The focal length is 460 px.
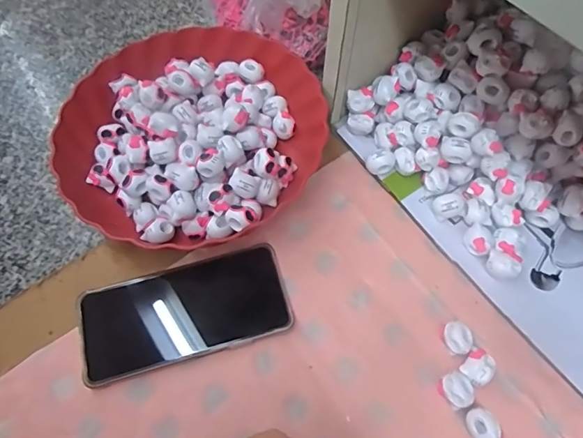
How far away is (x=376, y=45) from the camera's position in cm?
39.1

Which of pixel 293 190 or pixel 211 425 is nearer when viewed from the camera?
pixel 211 425

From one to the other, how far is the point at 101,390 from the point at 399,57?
1.229 feet

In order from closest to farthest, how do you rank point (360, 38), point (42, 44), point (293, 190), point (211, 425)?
1. point (211, 425)
2. point (360, 38)
3. point (293, 190)
4. point (42, 44)

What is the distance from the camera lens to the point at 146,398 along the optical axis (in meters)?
0.342

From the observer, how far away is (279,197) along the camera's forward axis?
41.6 cm

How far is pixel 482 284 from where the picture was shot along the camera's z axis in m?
0.373

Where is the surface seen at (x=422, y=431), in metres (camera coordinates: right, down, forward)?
(0.098, 0.158, 0.338)

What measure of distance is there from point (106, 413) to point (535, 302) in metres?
0.344

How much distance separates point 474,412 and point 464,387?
0.019 meters

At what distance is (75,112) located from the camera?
0.417 meters

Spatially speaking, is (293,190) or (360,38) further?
(293,190)

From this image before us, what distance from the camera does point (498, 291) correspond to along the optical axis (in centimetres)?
37.0

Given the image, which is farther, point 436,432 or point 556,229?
point 556,229

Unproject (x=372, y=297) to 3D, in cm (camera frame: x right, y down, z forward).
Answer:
(6.8, 6.6, 38.2)

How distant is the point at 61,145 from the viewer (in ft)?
1.321

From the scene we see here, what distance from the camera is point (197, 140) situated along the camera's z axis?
0.406 metres

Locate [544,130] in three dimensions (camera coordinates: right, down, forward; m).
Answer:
(0.201, -0.070, 0.361)

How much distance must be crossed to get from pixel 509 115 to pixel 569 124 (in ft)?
0.144

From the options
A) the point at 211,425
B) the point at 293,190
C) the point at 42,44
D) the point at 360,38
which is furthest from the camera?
the point at 42,44

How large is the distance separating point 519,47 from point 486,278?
19.2cm

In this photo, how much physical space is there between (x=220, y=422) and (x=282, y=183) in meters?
0.203

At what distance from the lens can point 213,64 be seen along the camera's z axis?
1.560 feet
